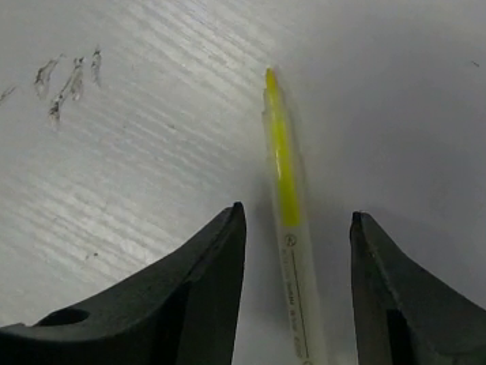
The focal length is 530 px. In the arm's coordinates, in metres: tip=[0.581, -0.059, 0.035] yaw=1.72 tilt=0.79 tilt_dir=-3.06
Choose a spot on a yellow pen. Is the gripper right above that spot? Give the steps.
Yellow pen: at (289, 237)
Going straight down, the gripper lands at: (297, 211)
Gap right in the image: about -0.003 m
Gap up in the image: about -0.008 m
Image right, in the arm's axes = (cos(yaw), sin(yaw)) = (cos(1.72), sin(1.72)) = (-0.149, 0.989)
Image up, in the arm's axes = (-sin(yaw), cos(yaw)) = (-0.989, -0.149)
Move = gap right * image right + gap up * image up = -0.003 * (-0.149, 0.989) + (-0.008) * (-0.989, -0.149) = (0.008, -0.002) m
Target = tip + move = (0.581, -0.059) + (0.008, -0.002) = (0.589, -0.061) m
Distance to move = sqrt(0.008^2 + (-0.002)^2) = 0.008 m
Lined up (within 0.02 m)? 0.008 < 0.02, so yes
